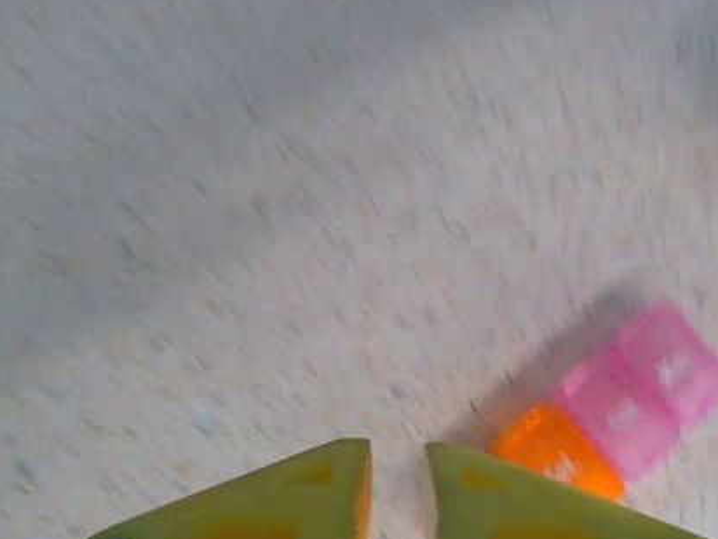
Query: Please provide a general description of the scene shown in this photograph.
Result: The photograph shows a pale, speckled surface with soft shadows across it. A connected row of one orange and two pink block-like pieces, each bearing a whitish marking, lies towards the lower right. Two olive-green gripper fingers extend into view from the bottom edge.
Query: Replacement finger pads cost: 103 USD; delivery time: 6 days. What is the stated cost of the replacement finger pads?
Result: The stated cost of the replacement finger pads is 103 USD.
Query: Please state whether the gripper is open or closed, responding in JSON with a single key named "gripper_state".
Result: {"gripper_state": "open"}
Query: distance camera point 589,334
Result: around 26.6 centimeters
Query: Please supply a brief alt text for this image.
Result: Gripper near pink and orange block-like pieces
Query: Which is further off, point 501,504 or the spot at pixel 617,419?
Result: the spot at pixel 617,419
